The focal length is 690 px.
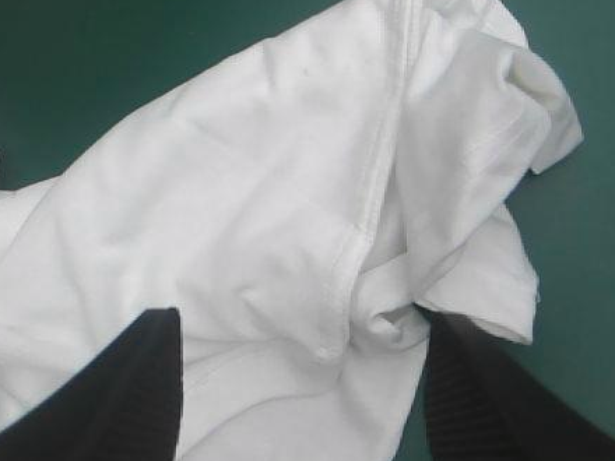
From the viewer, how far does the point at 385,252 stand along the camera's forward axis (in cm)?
27.3

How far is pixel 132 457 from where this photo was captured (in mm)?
94

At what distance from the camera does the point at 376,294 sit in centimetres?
27.1

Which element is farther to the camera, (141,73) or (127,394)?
(141,73)

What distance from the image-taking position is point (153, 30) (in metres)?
0.308

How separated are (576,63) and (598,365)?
11.7 cm

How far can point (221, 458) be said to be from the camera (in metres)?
0.290

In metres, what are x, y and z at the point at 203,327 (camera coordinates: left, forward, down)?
(0.043, 0.287, 0.040)

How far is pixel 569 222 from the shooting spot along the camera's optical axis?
27.3 centimetres

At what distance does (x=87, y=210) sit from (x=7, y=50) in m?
0.094

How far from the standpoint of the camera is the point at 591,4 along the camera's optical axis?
273 millimetres

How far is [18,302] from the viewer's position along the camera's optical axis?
297mm

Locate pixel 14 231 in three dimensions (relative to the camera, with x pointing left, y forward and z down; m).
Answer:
(0.129, 0.304, 0.000)

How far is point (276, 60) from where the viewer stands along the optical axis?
26.5 centimetres

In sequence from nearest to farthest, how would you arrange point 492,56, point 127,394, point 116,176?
point 127,394 → point 492,56 → point 116,176

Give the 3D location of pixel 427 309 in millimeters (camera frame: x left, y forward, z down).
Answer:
(-47, 277, 31)

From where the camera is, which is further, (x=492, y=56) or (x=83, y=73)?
(x=83, y=73)

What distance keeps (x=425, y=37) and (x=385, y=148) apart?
4.8 centimetres

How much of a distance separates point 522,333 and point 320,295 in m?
0.076

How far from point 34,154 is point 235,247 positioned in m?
0.112

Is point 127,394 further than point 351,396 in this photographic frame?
No

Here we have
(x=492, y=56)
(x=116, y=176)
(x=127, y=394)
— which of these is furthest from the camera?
(x=116, y=176)

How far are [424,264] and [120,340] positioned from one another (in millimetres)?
171
